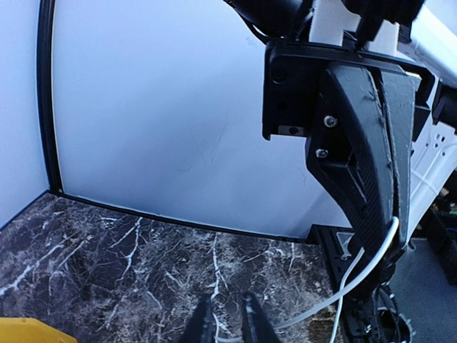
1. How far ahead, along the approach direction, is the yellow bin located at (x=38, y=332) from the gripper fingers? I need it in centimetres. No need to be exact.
3 cm
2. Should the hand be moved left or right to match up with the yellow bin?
left
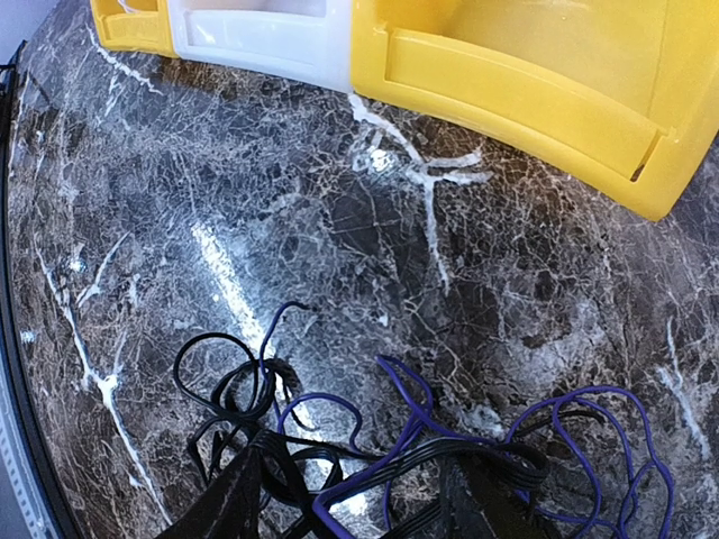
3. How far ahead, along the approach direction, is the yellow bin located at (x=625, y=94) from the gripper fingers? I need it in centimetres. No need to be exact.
8 cm
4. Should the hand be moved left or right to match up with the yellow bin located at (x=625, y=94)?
right
